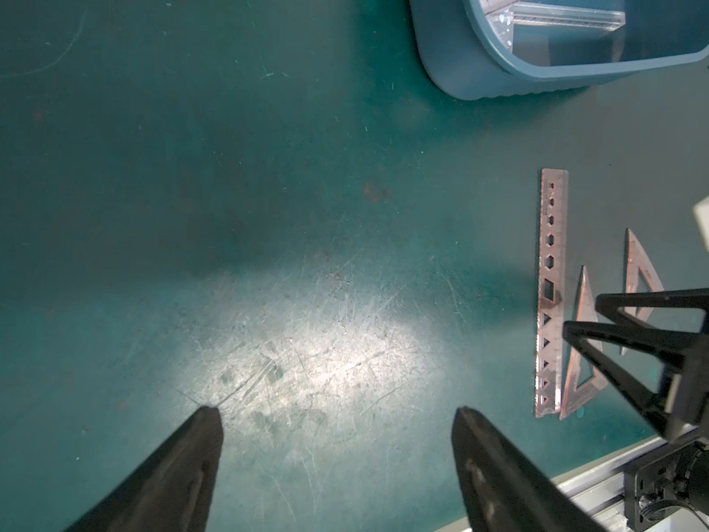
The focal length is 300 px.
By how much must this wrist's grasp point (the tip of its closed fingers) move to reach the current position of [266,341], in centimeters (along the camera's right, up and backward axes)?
(-5.1, 0.3, -9.2)

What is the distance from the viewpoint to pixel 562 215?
27.8 centimetres

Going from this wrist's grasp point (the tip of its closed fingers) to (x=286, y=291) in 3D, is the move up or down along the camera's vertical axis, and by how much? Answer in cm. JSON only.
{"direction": "up", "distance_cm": 3.3}

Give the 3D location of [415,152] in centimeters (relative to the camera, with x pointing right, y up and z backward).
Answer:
(4.4, 7.8, -21.8)

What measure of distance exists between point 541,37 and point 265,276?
290 millimetres

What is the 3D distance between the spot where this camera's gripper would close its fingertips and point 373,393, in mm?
130

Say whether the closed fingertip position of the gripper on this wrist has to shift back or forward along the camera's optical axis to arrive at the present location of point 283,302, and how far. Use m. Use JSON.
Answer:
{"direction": "forward", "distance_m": 0.094}

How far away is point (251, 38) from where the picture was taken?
0.172 m

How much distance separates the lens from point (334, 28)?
190mm

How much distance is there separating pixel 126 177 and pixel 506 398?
12.51 inches

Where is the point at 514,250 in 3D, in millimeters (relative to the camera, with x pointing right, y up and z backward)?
(134, 13, -259)

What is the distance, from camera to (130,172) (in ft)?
0.507

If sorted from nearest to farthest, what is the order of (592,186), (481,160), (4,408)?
(4,408), (481,160), (592,186)

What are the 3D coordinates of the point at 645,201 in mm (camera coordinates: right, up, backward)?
(297, 63, -320)

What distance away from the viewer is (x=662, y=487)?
34.7cm

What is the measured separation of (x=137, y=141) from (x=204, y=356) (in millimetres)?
120

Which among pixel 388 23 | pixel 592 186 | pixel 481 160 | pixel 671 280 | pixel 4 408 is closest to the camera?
pixel 4 408

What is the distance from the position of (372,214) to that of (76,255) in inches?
6.75

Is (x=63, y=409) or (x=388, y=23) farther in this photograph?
(x=388, y=23)

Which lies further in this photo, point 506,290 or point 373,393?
point 506,290

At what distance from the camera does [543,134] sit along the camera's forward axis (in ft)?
0.863

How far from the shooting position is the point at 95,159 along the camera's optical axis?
14.8 cm

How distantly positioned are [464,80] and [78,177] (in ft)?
0.763

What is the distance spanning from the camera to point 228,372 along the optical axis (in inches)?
7.11

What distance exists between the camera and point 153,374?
0.166m

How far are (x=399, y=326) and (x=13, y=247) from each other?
22.5cm

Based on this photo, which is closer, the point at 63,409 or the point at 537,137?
the point at 63,409
